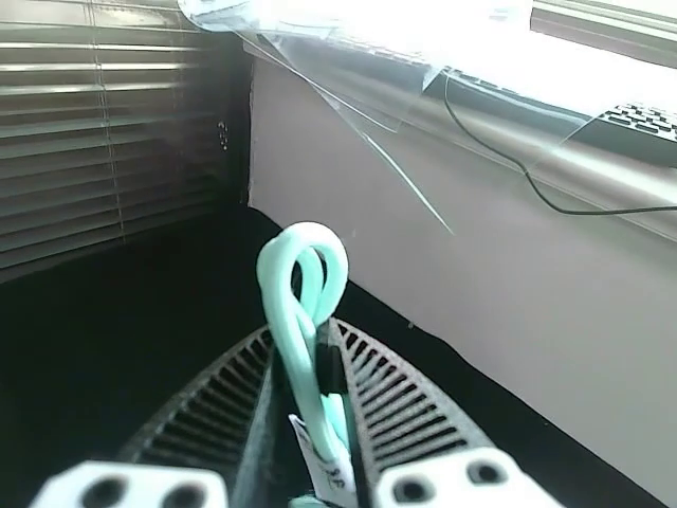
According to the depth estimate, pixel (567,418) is 48.7 centimetres from the camera.
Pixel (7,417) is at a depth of 43.2 centimetres.
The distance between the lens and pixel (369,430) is 9.0 centimetres.
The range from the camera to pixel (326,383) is 12.5 centimetres.
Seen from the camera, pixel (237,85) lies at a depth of 68.0 centimetres.
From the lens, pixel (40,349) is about 50.3 centimetres away.
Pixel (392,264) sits 59.7 centimetres from the camera.
